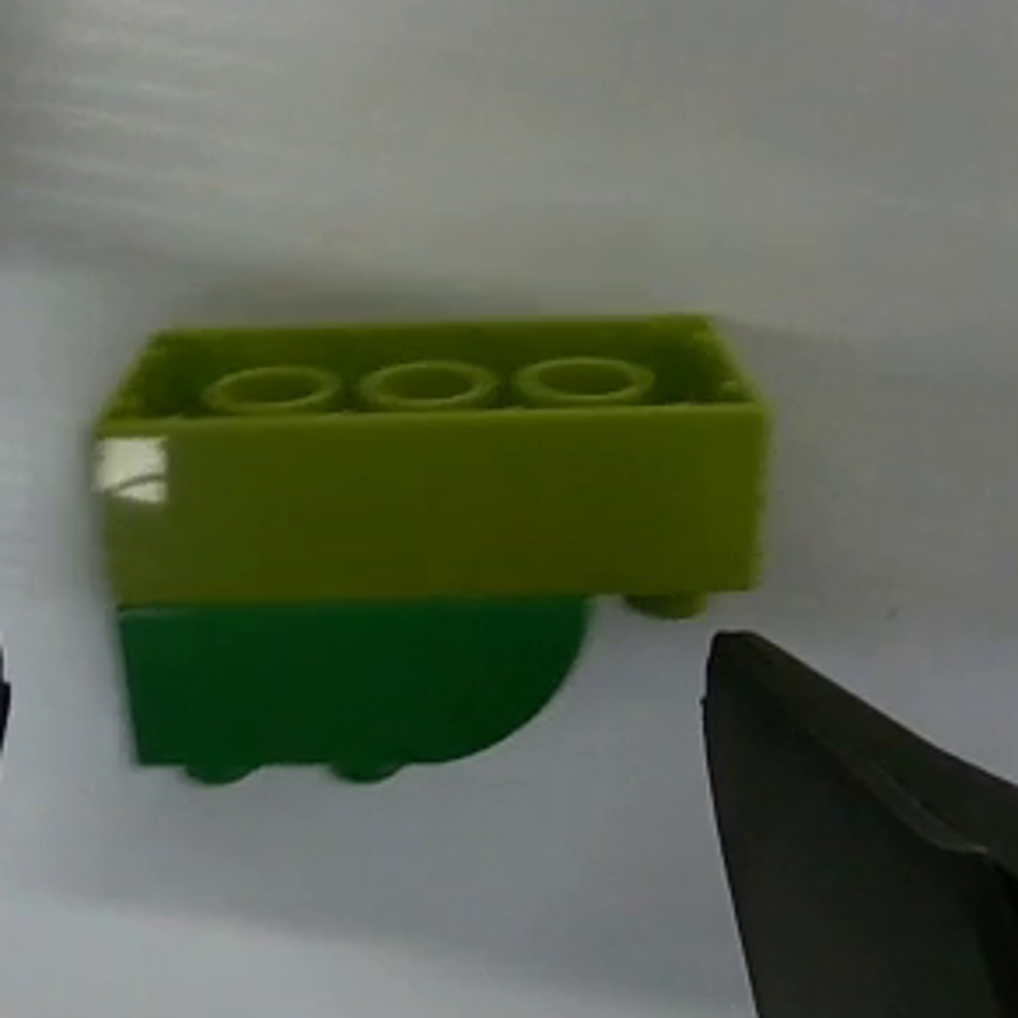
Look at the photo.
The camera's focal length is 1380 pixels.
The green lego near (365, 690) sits 137 millimetres from the camera.
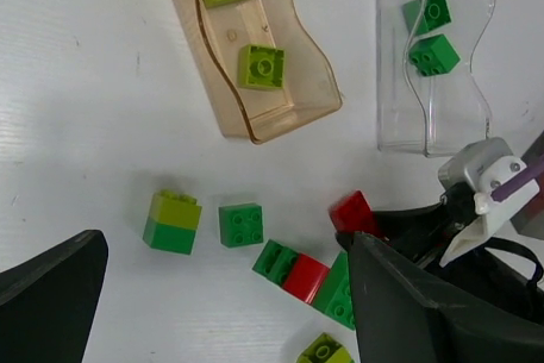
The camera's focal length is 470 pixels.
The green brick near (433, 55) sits 424 millimetres from the camera.
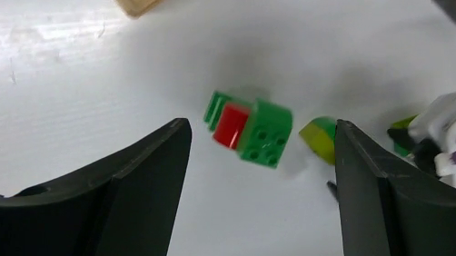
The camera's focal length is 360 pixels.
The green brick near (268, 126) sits 273 millimetres from the camera.
